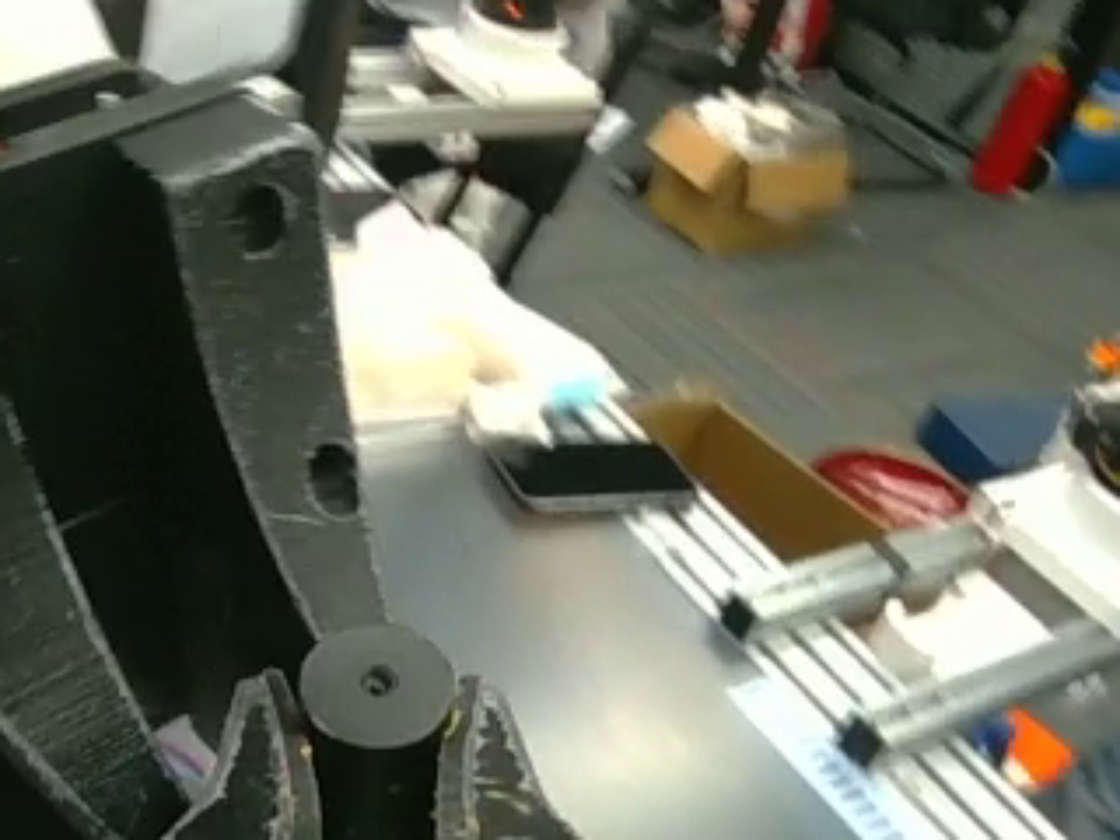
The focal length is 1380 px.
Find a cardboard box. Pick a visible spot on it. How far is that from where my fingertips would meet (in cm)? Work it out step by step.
Where the fingertips would meet: at (389, 704), depth ≈ 14.9 cm
Cardboard box: at (729, 204), depth ≈ 316.5 cm
Forward = object depth - fingertip depth = 316.5 - 14.9 = 301.6 cm
Right of the fingertips ≈ 75.1 cm
Down from the fingertips ≈ -77.6 cm
Distance = √(forward² + right² + down²) = √(301.6² + 75.1² + (-77.6)²) = 320.4 cm
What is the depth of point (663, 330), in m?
2.866
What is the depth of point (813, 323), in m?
3.040
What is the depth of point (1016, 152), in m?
3.970
